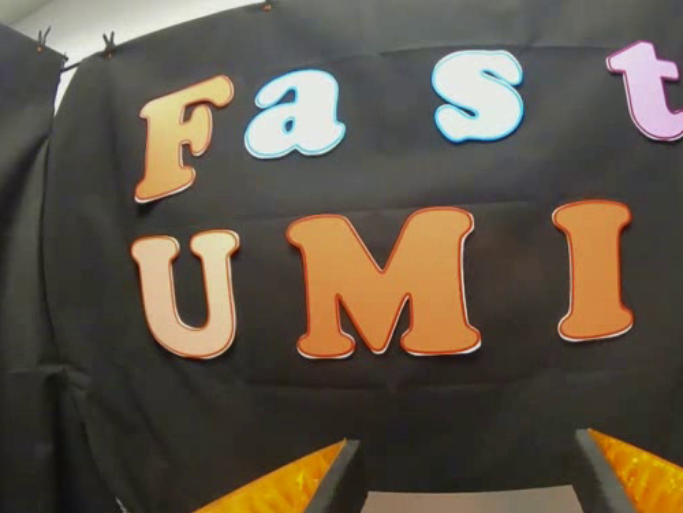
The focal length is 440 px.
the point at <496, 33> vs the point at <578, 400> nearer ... The point at <578, 400>.
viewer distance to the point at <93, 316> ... 104.4 centimetres.
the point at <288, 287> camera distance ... 92.1 centimetres.
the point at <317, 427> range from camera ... 89.3 centimetres.
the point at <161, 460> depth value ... 100.4 centimetres.
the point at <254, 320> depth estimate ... 94.0 centimetres.
